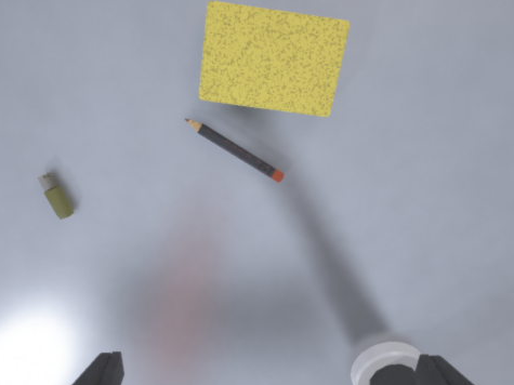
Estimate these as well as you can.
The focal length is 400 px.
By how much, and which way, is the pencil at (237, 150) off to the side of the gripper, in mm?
5 mm left
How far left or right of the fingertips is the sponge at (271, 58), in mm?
21 mm right
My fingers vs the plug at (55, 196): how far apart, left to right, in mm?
181 mm left
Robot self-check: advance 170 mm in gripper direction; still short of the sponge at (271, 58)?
yes
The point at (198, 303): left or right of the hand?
left
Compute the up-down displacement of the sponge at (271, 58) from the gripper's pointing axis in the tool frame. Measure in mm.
62 mm up
